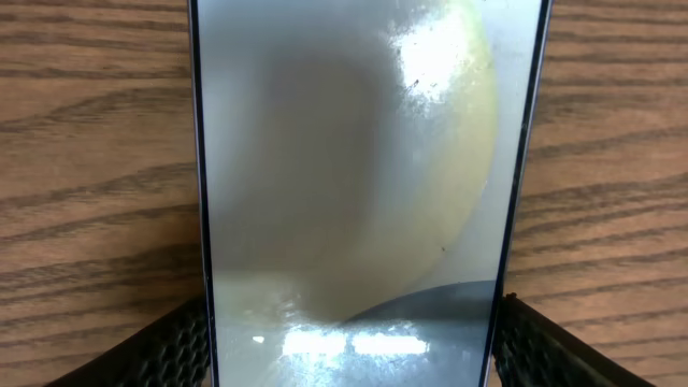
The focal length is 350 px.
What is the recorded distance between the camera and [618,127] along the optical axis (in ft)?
0.293

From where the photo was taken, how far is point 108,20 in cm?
7.8

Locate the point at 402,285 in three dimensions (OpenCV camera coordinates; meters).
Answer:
(0.014, 0.022, 0.083)

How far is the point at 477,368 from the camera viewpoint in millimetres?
91

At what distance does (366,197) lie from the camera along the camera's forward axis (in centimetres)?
7.8

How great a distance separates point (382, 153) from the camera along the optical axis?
7.5cm

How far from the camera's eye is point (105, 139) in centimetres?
8.5

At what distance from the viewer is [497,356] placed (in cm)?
8.6

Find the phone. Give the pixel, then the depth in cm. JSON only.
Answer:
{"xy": [355, 183], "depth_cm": 7.7}

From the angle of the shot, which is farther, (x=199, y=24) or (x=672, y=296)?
(x=672, y=296)

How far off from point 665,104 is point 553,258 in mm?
48

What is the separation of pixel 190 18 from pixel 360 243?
63 millimetres

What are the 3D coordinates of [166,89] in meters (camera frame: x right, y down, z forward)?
(-0.043, -0.025, 0.083)

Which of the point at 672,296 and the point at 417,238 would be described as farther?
the point at 672,296

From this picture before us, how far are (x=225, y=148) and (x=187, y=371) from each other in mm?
55

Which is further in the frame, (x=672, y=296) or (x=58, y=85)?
(x=672, y=296)

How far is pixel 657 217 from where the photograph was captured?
0.096 meters

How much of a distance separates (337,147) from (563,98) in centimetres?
5.9
